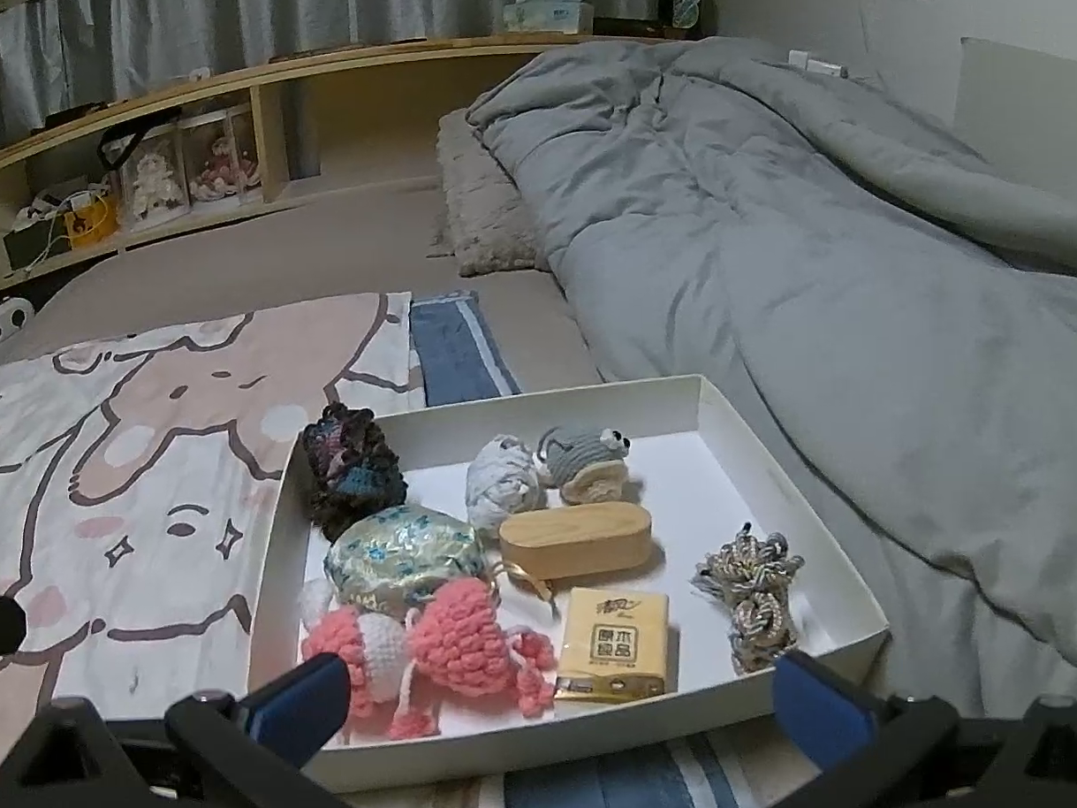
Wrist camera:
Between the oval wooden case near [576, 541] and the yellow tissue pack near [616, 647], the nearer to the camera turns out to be the yellow tissue pack.
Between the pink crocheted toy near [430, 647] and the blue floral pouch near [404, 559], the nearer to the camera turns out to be the pink crocheted toy.
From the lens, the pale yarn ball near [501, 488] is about 40.6 centimeters away.
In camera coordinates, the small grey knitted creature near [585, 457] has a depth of 42.6 centimeters.
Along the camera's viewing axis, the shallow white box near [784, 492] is 39.9 centimeters out.
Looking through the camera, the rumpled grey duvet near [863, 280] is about 44.6 centimeters away.
